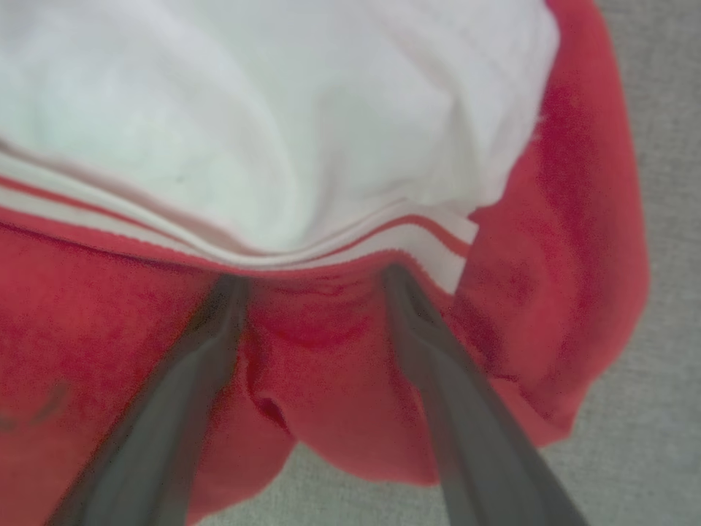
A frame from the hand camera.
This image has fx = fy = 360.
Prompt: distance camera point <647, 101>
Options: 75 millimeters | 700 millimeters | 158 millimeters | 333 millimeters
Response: 75 millimeters

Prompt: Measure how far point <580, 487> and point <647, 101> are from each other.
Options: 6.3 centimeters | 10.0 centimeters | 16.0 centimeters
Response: 10.0 centimeters

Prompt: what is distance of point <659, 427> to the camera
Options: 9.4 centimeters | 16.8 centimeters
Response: 9.4 centimeters

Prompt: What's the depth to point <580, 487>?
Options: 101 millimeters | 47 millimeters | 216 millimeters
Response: 101 millimeters

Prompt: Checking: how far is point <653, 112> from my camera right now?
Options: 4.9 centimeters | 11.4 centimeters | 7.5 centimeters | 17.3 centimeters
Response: 7.5 centimeters

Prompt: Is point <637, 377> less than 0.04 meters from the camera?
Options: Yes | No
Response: No

